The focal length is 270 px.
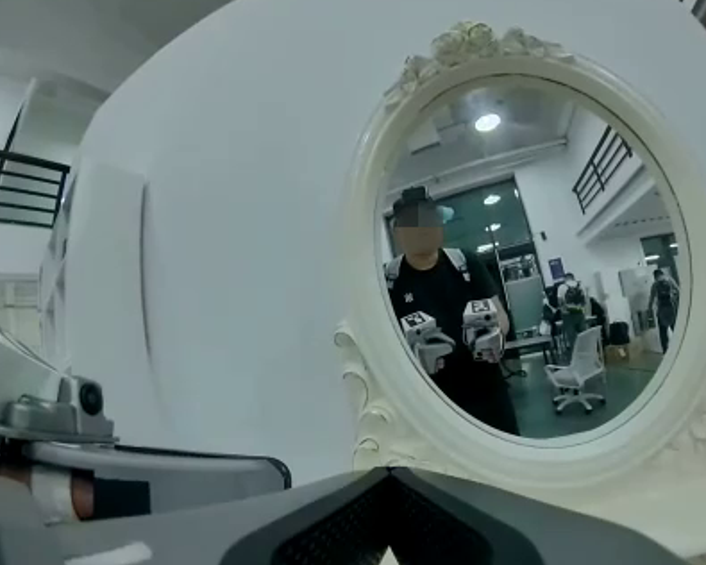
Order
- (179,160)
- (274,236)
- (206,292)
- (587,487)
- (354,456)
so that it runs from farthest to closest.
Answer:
1. (179,160)
2. (206,292)
3. (274,236)
4. (354,456)
5. (587,487)

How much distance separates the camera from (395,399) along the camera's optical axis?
345 mm

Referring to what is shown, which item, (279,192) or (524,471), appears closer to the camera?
(524,471)

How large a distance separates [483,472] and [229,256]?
0.625m

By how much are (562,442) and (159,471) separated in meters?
0.428

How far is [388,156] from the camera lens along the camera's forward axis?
414 millimetres

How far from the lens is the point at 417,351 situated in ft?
1.247

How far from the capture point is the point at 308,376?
1.563 ft

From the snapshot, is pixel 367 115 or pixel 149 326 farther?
pixel 149 326

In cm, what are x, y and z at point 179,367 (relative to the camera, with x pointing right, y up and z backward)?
(-48.8, -21.4, -67.8)

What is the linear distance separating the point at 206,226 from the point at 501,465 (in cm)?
76.6

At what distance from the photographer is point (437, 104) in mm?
398

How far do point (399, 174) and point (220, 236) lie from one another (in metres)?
0.422

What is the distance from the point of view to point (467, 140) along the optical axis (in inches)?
15.65

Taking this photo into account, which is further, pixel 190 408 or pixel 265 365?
pixel 190 408

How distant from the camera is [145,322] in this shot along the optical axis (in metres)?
0.789

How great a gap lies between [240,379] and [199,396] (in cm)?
18.6

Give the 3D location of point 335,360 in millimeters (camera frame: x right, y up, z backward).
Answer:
(-33, -132, -452)

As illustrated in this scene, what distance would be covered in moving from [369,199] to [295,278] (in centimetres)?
19.2

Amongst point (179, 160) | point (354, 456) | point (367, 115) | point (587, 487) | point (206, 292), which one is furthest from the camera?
point (179, 160)

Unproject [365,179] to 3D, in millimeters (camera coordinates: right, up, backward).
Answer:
(16, 156, -412)

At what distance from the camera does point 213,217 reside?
63.6 centimetres

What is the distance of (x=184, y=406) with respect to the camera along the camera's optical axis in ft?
2.168
